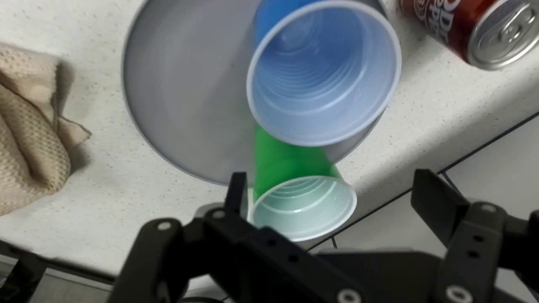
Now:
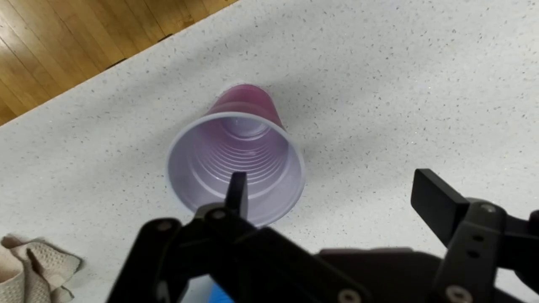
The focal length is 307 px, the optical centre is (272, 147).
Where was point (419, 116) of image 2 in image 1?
out of view
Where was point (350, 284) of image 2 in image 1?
on the gripper
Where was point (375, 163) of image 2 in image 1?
out of view
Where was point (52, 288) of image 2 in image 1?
[48, 116]
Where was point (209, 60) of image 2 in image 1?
out of view
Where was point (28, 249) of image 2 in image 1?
out of view
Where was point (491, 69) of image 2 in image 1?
out of view
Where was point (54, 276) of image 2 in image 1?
[34, 89]
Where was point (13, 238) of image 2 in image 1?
out of view
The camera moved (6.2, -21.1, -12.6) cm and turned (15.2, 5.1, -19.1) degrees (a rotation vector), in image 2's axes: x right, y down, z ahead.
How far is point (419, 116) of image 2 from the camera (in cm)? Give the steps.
In image 1: out of view, so can't triangulate
Depth ≈ 31.3 cm
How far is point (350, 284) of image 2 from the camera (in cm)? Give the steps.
In image 1: it moves with the camera, so can't triangulate
Depth ≈ 7.3 cm
